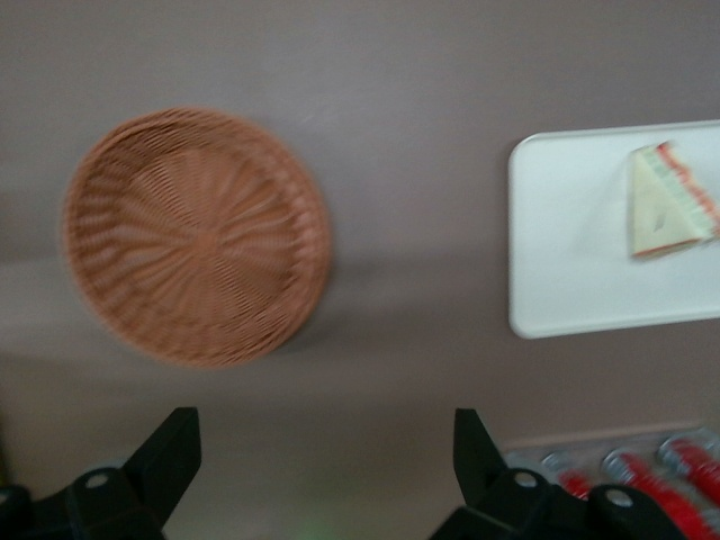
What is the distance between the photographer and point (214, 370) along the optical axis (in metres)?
0.578

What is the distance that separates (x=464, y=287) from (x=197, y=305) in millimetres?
344

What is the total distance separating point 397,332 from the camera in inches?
23.11

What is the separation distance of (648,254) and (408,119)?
13.99 inches

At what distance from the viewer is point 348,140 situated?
527mm

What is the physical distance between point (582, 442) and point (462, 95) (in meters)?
0.526

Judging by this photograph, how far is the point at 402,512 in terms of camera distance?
0.650 meters

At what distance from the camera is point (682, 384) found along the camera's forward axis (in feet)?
2.096

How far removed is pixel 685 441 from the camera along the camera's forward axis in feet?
2.123

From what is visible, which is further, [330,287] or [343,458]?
[343,458]

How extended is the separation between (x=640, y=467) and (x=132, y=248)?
30.07 inches

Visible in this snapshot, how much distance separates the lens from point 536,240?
22.50 inches

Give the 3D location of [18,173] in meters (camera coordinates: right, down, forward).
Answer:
(-0.403, -0.119, 0.507)

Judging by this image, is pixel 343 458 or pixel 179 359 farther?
pixel 343 458

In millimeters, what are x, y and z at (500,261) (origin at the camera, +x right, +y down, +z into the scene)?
(181, -19, 576)

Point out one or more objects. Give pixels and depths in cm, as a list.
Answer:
- cream tray (573, 291): 59.2 cm
- sandwich (669, 201): 50.9 cm
- reddish-brown basket (197, 236): 53.2 cm

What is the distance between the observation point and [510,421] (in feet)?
2.069
